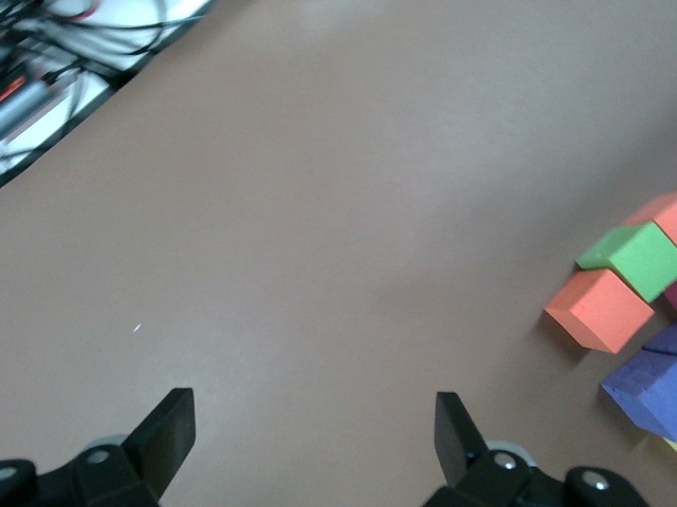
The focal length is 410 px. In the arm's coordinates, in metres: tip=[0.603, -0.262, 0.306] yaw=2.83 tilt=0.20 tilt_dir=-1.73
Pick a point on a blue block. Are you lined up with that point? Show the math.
Blue block: pixel (642, 386)
Spot straight below the gripper: (342, 340)
Offset right in the image ≈ 0.307 m
Offset up in the image ≈ -0.046 m
Image right, in the arm's axes = (cos(yaw), sin(yaw)) = (cos(2.83), sin(2.83)) = (-0.952, 0.307)
Image up, in the arm's axes = (-sin(yaw), cos(yaw)) = (-0.307, -0.952)
Move = offset right × image right + offset up × image up = 0.307 × (-0.952, 0.307) + (-0.046) × (-0.307, -0.952) = (-0.278, 0.138) m
Goal = tip + move = (0.603, -0.262) + (-0.278, 0.138) = (0.325, -0.124) m
Distance to move = √((-0.278)² + 0.138²) = 0.310 m
Lined up (within 0.02 m)? 0.310 ≥ 0.02, so no
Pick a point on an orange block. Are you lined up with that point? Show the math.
Orange block: pixel (596, 306)
Spot straight below the gripper: (342, 340)
Offset right in the image ≈ 0.260 m
Offset up in the image ≈ 0.035 m
Image right, in the arm's axes = (cos(yaw), sin(yaw)) = (cos(2.83), sin(2.83)) = (-0.952, 0.307)
Image up, in the arm's axes = (-sin(yaw), cos(yaw)) = (-0.307, -0.952)
Move = offset right × image right + offset up × image up = 0.260 × (-0.952, 0.307) + 0.035 × (-0.307, -0.952) = (-0.258, 0.046) m
Goal = tip + move = (0.603, -0.262) + (-0.258, 0.046) = (0.345, -0.216) m
Distance to move = √((-0.258)² + 0.046²) = 0.262 m
Lined up (within 0.02 m)? 0.262 ≥ 0.02, so no
